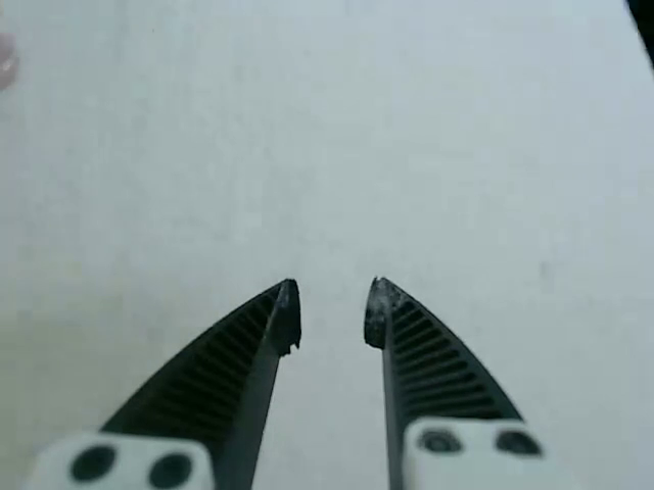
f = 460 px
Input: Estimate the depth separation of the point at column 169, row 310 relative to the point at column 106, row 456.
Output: 10.8 centimeters, approximately.
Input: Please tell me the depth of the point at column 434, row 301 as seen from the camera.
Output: About 24.3 centimeters from the camera.
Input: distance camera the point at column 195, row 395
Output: Roughly 9.3 centimeters from the viewpoint.
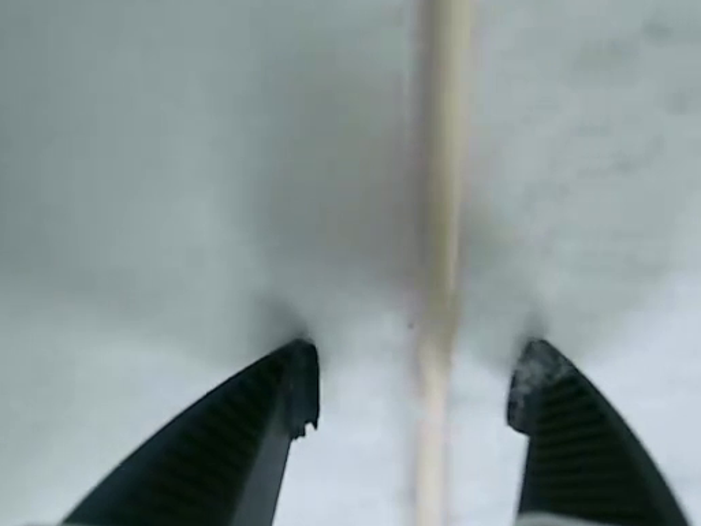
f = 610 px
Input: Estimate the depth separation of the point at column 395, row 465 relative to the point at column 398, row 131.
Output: 3.4 centimeters, approximately.
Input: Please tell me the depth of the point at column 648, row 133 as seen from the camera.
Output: About 11.5 centimeters from the camera.
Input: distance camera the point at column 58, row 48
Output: Roughly 10.2 centimeters from the viewpoint.
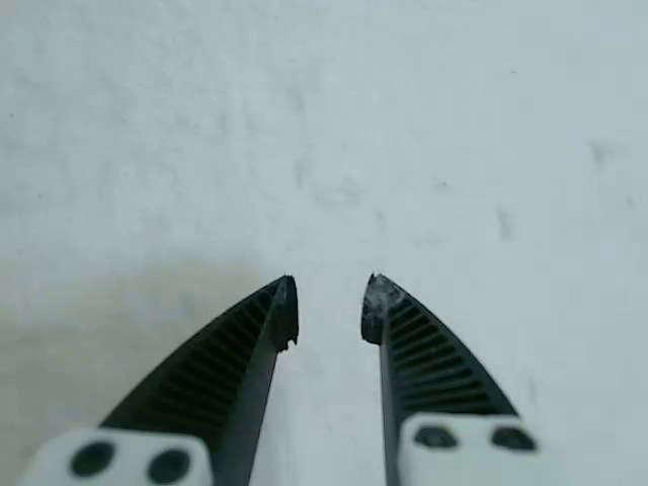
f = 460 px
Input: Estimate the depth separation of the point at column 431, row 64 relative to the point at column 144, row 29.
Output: 4.3 centimeters, approximately.
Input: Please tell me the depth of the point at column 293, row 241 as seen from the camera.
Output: About 18.0 centimeters from the camera.
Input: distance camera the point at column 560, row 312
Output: Roughly 21.7 centimeters from the viewpoint.
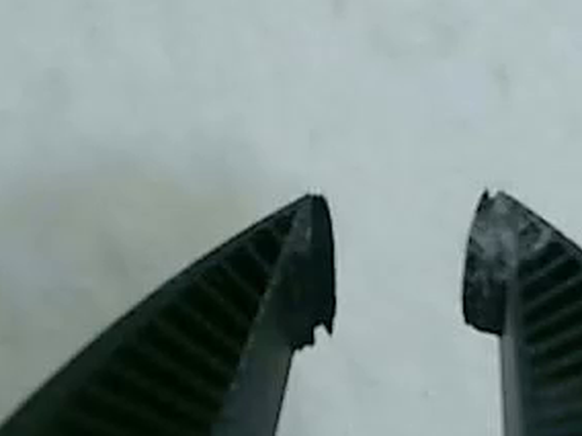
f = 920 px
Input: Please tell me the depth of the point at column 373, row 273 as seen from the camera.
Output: About 17.7 centimeters from the camera.
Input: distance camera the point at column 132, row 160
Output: Roughly 16.8 centimeters from the viewpoint.
